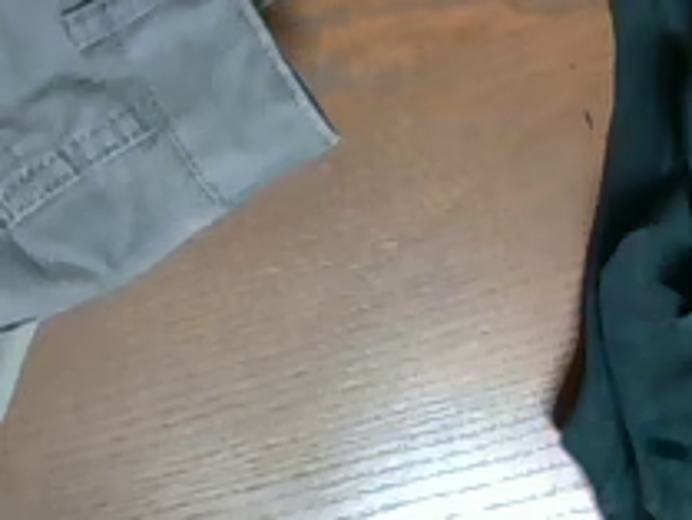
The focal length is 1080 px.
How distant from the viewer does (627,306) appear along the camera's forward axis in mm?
354

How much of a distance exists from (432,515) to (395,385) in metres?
0.046

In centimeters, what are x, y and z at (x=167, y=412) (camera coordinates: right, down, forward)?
(-6.0, 5.1, 36.6)

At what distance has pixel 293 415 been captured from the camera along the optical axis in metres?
0.368

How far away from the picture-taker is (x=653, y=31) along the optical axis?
1.167ft

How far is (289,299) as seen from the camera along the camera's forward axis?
363 mm

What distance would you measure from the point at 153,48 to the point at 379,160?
9.8 centimetres

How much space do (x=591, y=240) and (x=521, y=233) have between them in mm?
24

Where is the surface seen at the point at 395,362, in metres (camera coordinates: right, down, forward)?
(0.016, 0.034, 0.367)

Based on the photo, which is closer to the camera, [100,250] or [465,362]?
[100,250]

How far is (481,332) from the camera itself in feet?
1.203

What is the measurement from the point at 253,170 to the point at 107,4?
0.060 m

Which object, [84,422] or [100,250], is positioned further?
[84,422]

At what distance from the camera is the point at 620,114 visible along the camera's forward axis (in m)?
0.358

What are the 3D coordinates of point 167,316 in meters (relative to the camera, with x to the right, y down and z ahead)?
(-0.060, 0.018, 0.362)

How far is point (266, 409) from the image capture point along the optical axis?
0.367 metres

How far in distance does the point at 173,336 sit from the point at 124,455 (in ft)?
0.143

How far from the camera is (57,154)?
293 mm

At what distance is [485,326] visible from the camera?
0.367 meters

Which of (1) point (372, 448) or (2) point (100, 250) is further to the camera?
(1) point (372, 448)

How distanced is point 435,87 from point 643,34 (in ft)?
0.235
